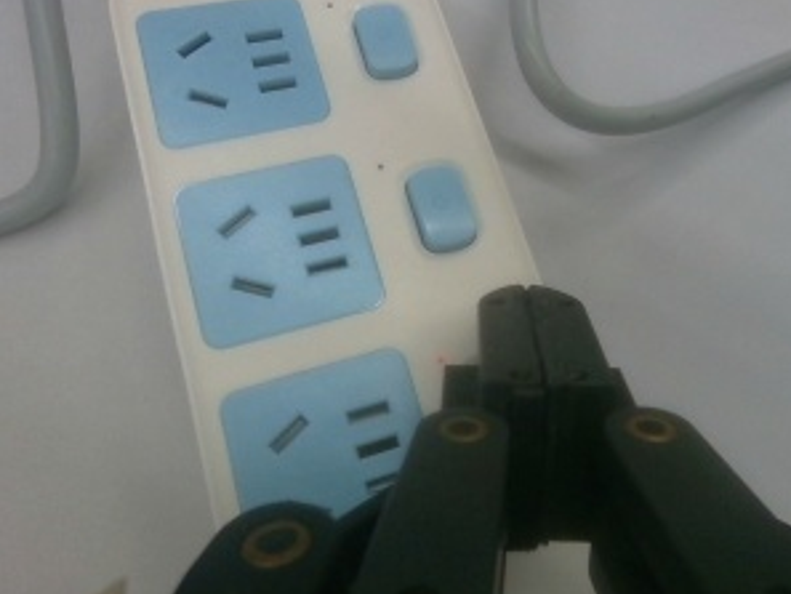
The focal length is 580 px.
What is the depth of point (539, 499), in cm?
7.8
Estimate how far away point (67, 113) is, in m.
0.127
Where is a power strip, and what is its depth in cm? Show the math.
Location: (339, 227)
Opposite edges: (160, 261), (504, 189)
Apparent size = sqrt((504 - 160)^2 + (261 - 189)^2) = 351 px
Actual size ≈ 6.8 cm
Distance = focal length * actual size / apparent size = 580 * 6.8 / 351 = 11.2 cm
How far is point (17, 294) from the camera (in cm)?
12.8
